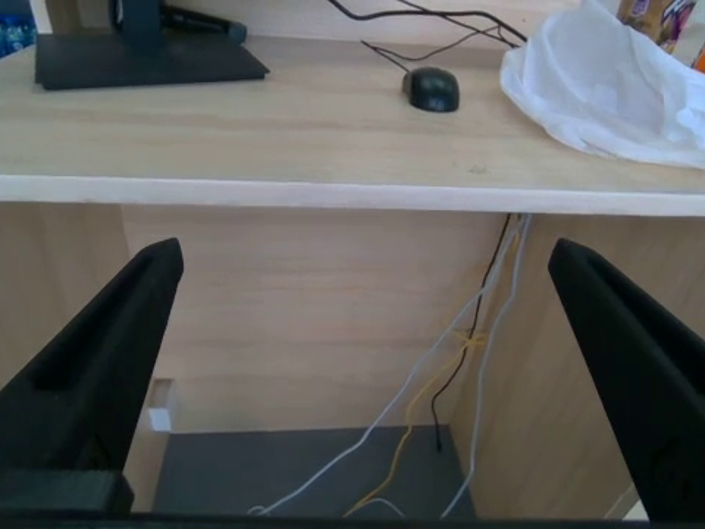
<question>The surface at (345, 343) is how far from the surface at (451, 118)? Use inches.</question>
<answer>approx. 27.1 inches</answer>
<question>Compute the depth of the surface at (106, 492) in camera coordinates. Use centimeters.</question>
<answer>approx. 6.2 centimeters</answer>
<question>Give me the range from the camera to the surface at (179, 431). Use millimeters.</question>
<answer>approx. 1190 millimeters</answer>
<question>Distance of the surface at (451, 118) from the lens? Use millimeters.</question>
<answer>approx. 471 millimeters</answer>
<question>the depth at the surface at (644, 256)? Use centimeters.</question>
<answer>approx. 63.2 centimeters</answer>
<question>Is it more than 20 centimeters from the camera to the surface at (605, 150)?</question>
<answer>yes</answer>
